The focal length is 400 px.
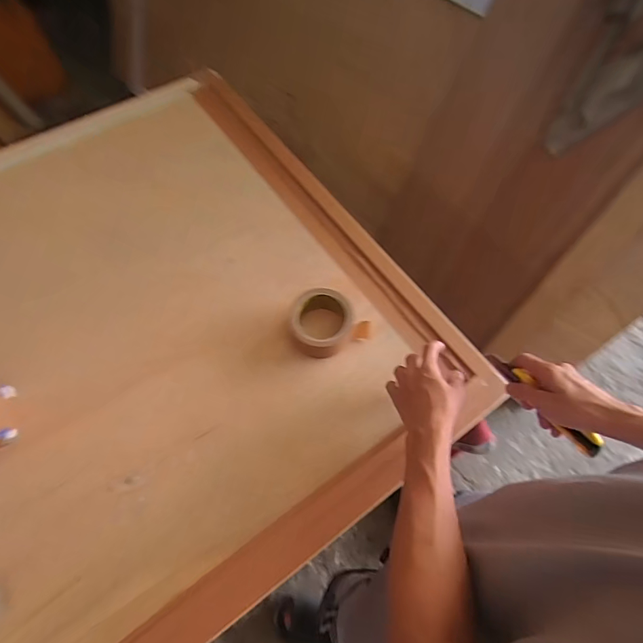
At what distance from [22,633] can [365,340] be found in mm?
564

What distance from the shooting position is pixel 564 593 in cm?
22.8

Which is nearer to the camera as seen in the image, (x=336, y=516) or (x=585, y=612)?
(x=585, y=612)

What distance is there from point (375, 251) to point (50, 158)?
22.91 inches

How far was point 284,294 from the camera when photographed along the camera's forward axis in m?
0.681

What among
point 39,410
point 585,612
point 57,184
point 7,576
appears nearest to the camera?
point 585,612

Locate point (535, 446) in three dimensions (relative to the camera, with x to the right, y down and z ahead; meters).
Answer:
(0.702, 0.411, 1.307)

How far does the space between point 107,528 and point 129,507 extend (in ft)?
0.110

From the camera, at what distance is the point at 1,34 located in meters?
1.686

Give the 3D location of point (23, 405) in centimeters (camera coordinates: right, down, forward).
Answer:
(-43.6, 12.3, 58.3)

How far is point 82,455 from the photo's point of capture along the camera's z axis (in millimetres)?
542

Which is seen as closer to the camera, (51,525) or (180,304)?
(51,525)

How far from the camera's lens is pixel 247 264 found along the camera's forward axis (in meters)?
0.706

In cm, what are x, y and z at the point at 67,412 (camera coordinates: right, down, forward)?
(-36.5, 13.1, 57.3)

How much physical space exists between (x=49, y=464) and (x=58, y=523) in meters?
0.078

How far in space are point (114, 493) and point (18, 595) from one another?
0.463ft

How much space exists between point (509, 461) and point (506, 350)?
0.380 metres

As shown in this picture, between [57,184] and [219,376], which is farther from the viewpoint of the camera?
[57,184]

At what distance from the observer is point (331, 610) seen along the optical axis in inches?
25.35

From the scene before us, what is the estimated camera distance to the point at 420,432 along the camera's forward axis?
45.0 cm

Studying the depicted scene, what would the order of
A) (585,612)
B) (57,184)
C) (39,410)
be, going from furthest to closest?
(57,184), (39,410), (585,612)

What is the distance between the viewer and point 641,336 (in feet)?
5.033

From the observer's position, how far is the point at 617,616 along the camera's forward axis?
18.1 centimetres
